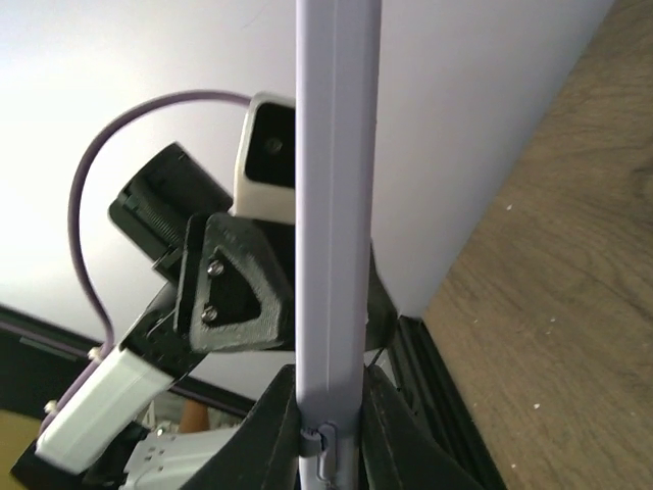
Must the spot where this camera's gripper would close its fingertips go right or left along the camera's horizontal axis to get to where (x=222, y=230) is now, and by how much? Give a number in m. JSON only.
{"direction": "left", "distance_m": 0.047}

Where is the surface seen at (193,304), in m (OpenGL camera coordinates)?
(-0.065, -0.030, -0.197)

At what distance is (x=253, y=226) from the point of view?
176mm

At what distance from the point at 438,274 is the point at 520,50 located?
1.174ft

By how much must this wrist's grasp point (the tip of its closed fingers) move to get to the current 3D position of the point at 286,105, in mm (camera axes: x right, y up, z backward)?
(-20, 102, -99)

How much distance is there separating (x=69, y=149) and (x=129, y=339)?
42.4 centimetres

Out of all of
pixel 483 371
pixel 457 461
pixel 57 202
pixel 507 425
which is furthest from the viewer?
pixel 57 202

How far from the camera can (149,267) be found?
664 mm

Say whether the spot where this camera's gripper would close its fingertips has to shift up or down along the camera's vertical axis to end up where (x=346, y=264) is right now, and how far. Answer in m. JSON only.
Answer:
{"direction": "up", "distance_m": 0.031}

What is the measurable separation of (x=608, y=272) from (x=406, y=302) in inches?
15.16

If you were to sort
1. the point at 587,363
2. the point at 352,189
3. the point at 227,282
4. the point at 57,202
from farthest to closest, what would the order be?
the point at 57,202
the point at 587,363
the point at 227,282
the point at 352,189

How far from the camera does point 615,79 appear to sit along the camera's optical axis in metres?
0.424

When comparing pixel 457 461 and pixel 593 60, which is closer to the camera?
pixel 457 461

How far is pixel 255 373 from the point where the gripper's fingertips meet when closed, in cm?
70.2

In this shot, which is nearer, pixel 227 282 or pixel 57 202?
pixel 227 282

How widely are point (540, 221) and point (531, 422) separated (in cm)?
21.7

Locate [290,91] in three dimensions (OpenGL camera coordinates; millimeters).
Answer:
(-48, 217, -561)

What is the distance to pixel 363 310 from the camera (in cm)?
7.0

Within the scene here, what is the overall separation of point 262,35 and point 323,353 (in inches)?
22.33

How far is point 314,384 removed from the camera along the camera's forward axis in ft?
0.239

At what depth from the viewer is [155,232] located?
0.878 feet

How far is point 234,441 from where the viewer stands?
0.060m

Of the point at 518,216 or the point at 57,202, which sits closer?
the point at 518,216

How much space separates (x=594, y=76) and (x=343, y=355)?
21.46 inches

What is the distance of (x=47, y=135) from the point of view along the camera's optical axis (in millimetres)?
588

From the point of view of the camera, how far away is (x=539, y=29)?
0.556m

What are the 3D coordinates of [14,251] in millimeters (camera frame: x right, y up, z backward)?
(-516, -11, -656)
